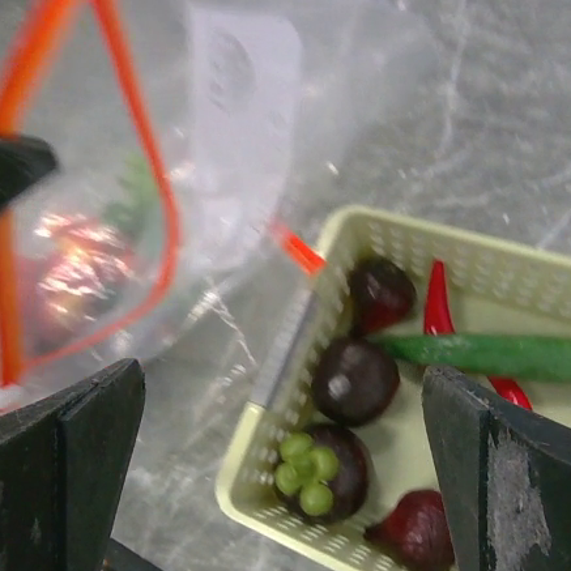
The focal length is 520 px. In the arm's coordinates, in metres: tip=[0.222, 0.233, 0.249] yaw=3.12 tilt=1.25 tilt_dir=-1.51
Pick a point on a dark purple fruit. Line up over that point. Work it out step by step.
Dark purple fruit: pixel (354, 384)
Spot straight below the gripper: (379, 447)
Gap right in the image ~ -0.008 m
Gap up in the image ~ 0.033 m
Image right, in the arm's axes = (cos(yaw), sin(yaw)) = (cos(3.12), sin(3.12)) = (-1.000, 0.022)
Image up, in the arm's axes = (-sin(yaw), cos(yaw)) = (-0.022, -1.000)
Move = gap right * image right + gap up * image up = -0.008 * (-1.000, 0.022) + 0.033 * (-0.022, -1.000) = (0.007, -0.033) m
Goal = tip + move = (0.222, 0.233) + (0.007, -0.033) = (0.229, 0.200) m
Length of the move = sqrt(0.007**2 + (-0.033)**2) = 0.034 m
Lined up to begin with (within 0.02 m)? 0.034 >= 0.02, so no
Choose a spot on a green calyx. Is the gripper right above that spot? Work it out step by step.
Green calyx: pixel (306, 469)
Spot straight below the gripper: (379, 447)
Gap right in the image ~ -0.037 m
Gap up in the image ~ -0.019 m
Image right, in the arm's axes = (cos(yaw), sin(yaw)) = (cos(3.12), sin(3.12)) = (-1.000, 0.022)
Image up, in the arm's axes = (-sin(yaw), cos(yaw)) = (-0.022, -1.000)
Move = gap right * image right + gap up * image up = -0.037 * (-1.000, 0.022) + (-0.019) * (-0.022, -1.000) = (0.037, 0.018) m
Goal = tip + move = (0.222, 0.233) + (0.037, 0.018) = (0.259, 0.251) m
Length of the move = sqrt(0.037**2 + 0.018**2) = 0.041 m
Lined up (within 0.02 m)? 0.041 >= 0.02, so no
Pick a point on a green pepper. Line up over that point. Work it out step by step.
Green pepper: pixel (537, 358)
Spot straight below the gripper: (379, 447)
Gap right in the image ~ 0.107 m
Gap up in the image ~ 0.048 m
Image right, in the arm's axes = (cos(yaw), sin(yaw)) = (cos(3.12), sin(3.12)) = (-1.000, 0.022)
Image up, in the arm's axes = (-sin(yaw), cos(yaw)) = (-0.022, -1.000)
Move = gap right * image right + gap up * image up = 0.107 * (-1.000, 0.022) + 0.048 * (-0.022, -1.000) = (-0.108, -0.046) m
Goal = tip + move = (0.222, 0.233) + (-0.108, -0.046) = (0.114, 0.187) m
Length of the move = sqrt((-0.108)**2 + (-0.046)**2) = 0.117 m
Lined up to begin with (within 0.02 m)? 0.117 >= 0.02, so no
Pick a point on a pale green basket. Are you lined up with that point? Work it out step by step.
Pale green basket: pixel (511, 288)
Spot straight below the gripper: (379, 447)
Gap right in the image ~ 0.098 m
Gap up in the image ~ 0.097 m
Image right, in the arm's axes = (cos(yaw), sin(yaw)) = (cos(3.12), sin(3.12)) = (-1.000, 0.022)
Image up, in the arm's axes = (-sin(yaw), cos(yaw)) = (-0.022, -1.000)
Move = gap right * image right + gap up * image up = 0.098 * (-1.000, 0.022) + 0.097 * (-0.022, -1.000) = (-0.100, -0.095) m
Goal = tip + move = (0.222, 0.233) + (-0.100, -0.095) = (0.122, 0.138) m
Length of the move = sqrt((-0.100)**2 + (-0.095)**2) = 0.138 m
Lined up (within 0.02 m)? 0.138 >= 0.02, so no
